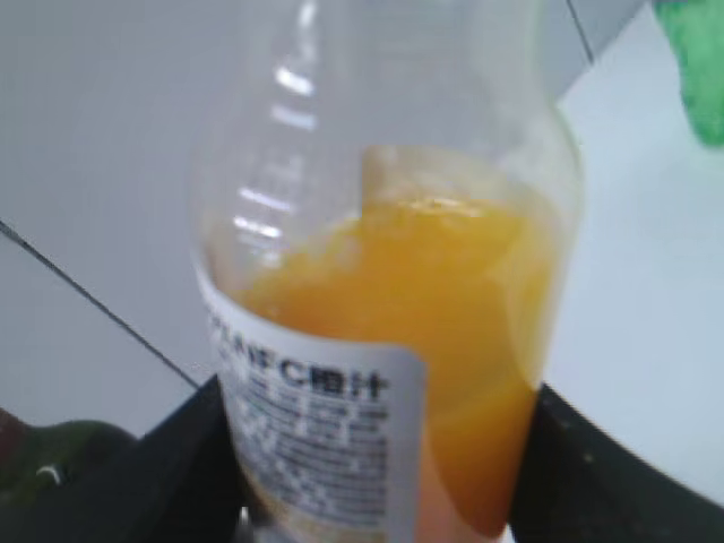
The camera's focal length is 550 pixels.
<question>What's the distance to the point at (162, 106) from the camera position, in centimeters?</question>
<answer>36.7 cm or so.</answer>
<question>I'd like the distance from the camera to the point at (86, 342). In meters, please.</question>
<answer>Maybe 0.384 m.</answer>
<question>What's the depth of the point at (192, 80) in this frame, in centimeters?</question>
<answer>37.1 cm from the camera.</answer>
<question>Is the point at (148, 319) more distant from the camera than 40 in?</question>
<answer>no</answer>
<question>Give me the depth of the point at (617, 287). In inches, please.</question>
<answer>The depth is 13.3 in.</answer>
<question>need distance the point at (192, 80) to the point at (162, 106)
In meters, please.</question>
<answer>My estimate is 0.027 m.</answer>
